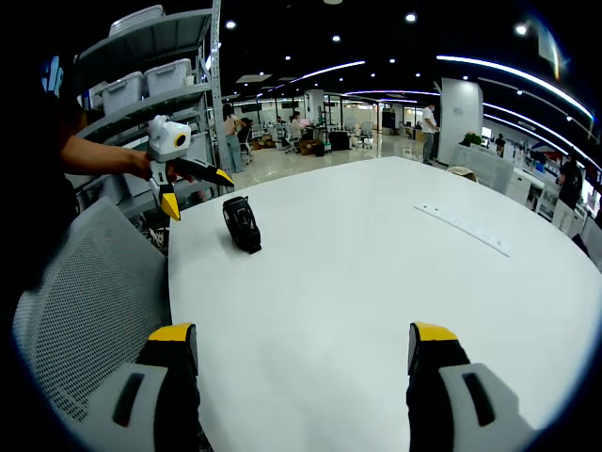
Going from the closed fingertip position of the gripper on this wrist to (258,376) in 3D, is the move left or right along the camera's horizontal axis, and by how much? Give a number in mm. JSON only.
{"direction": "left", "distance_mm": 53}

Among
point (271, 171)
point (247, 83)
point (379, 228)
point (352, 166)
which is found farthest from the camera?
point (247, 83)

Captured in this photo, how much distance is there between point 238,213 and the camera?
33.1cm

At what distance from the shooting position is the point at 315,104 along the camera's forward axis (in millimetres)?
5468

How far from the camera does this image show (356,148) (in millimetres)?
5109

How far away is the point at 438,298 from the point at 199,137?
4.354 ft

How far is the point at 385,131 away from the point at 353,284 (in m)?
6.839

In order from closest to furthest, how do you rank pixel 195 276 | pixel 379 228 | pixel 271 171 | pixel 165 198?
pixel 165 198 < pixel 195 276 < pixel 379 228 < pixel 271 171

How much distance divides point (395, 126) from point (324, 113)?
8.456 ft

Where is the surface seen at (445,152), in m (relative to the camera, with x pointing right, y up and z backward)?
(3.488, 2.001, -3.713)

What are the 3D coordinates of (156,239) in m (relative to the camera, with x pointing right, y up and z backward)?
(-0.761, -0.034, -0.820)

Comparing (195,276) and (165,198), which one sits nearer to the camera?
(165,198)

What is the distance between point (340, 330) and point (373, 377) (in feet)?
0.231

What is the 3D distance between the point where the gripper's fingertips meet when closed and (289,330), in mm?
109

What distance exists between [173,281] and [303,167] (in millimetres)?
3735

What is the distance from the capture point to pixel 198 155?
1.056m

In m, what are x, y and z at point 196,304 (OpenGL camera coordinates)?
(-0.161, -0.107, -0.251)

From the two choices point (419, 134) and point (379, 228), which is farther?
point (419, 134)

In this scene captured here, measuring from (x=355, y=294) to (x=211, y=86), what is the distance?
1.103 meters

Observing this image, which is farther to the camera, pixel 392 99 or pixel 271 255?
pixel 392 99

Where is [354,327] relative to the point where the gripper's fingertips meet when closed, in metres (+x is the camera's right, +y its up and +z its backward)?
(0.055, -0.051, -0.089)

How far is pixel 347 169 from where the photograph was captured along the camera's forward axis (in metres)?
0.778

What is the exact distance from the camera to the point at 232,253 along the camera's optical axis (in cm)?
35.3

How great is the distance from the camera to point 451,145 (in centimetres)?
346.2

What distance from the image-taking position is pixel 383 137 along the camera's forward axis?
5.581 meters

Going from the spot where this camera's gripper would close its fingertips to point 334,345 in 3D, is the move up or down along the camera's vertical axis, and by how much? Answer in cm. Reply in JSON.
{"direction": "down", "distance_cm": 6.4}

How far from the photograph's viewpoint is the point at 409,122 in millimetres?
5177
